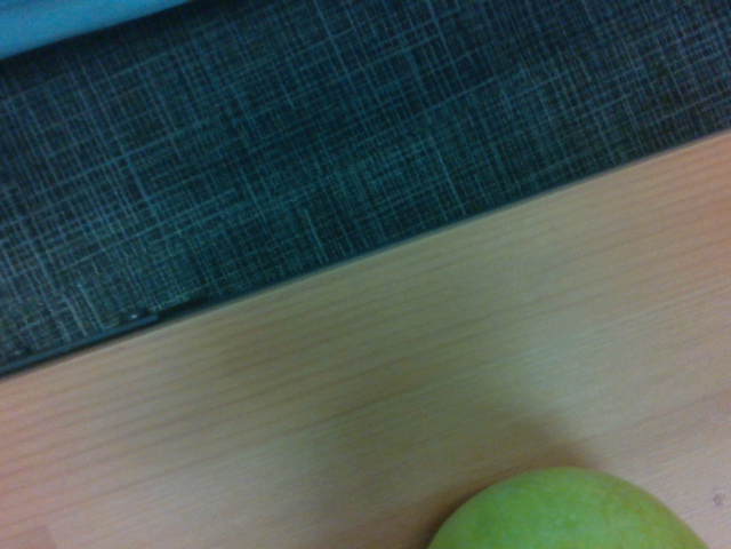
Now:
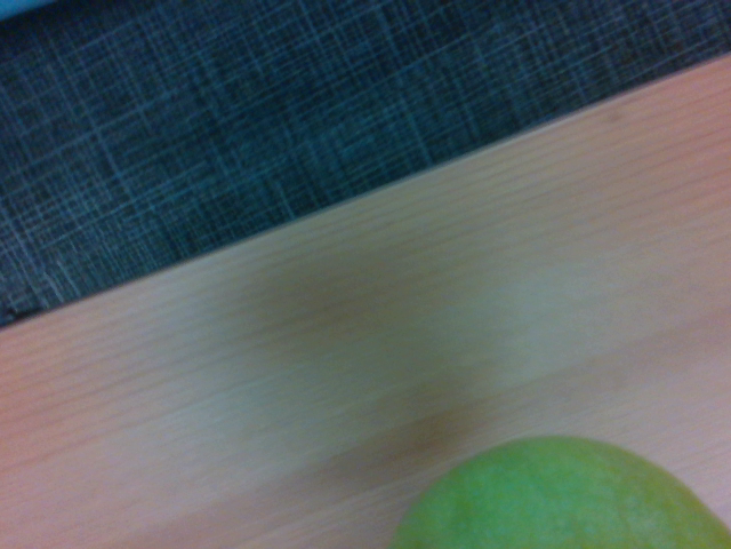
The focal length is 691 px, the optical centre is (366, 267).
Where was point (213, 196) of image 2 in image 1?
[240, 221]
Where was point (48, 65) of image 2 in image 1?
[79, 91]
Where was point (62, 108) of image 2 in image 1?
[92, 131]
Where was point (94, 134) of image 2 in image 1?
[123, 158]
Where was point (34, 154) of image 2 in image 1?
[60, 176]
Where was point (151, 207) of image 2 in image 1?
[178, 231]
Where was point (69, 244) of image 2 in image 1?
[91, 265]
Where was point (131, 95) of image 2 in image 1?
[163, 123]
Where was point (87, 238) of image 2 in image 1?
[110, 260]
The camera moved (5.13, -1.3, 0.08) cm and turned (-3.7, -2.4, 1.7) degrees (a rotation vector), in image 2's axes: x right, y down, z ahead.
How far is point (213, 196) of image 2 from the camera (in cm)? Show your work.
In image 1: (240, 221)
Lens distortion: small
Corrected for the turn = (240, 221) rotated by (3.7, 2.4, -1.7) degrees = (267, 180)
Parallax in x = 267 − 213 = 54 px
Pixels from centre = 267 − 366 = -99 px
Depth = (focal length × move right − pixels from centre × move ahead) ÷ parallax = (691 × 5.13 − (-99) × 0.08) ÷ 54 = (3544.83 − (-7.92)) ÷ 54 = 3552.75 ÷ 54 = 65.8 cm
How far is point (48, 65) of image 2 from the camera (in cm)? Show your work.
In image 1: (79, 91)
Lens distortion: small
Corrected for the turn = (79, 91) rotated by (3.7, 2.4, -1.7) degrees = (102, 54)
Parallax in x = 102 − 48 = 54 px
Pixels from centre = 102 − 366 = -264 px
Depth = (focal length × move right − pixels from centre × move ahead) ÷ parallax = (691 × 5.13 − (-264) × 0.08) ÷ 54 = (3544.83 − (-21.12)) ÷ 54 = 3565.95 ÷ 54 = 66.0 cm
